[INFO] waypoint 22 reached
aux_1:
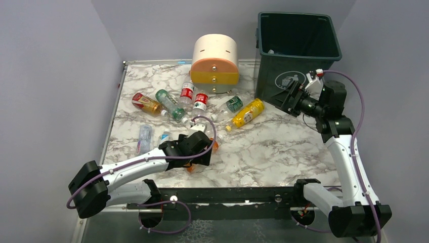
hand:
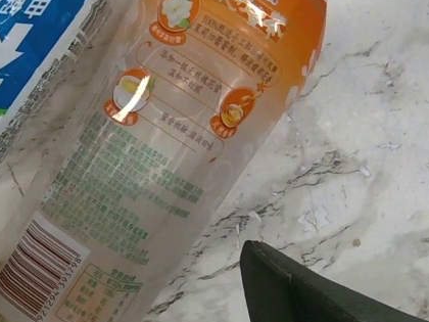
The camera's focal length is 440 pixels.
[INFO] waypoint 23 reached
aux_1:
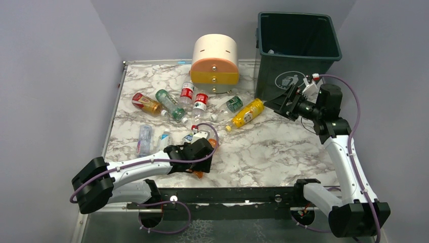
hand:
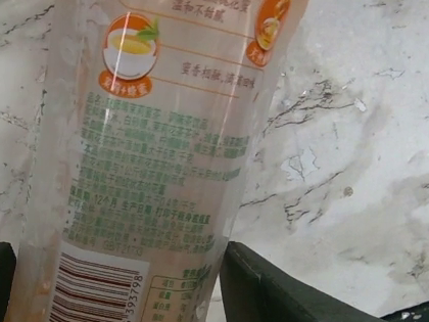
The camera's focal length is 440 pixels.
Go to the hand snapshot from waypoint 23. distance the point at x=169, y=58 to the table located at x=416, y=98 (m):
0.127
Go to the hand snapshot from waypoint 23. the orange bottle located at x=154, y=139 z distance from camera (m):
0.102
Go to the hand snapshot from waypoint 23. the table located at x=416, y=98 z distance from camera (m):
0.191
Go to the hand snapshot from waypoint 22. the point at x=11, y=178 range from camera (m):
0.180
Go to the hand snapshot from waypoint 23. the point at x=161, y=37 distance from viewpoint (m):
0.097
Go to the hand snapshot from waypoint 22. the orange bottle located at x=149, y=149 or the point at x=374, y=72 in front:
orange bottle located at x=149, y=149
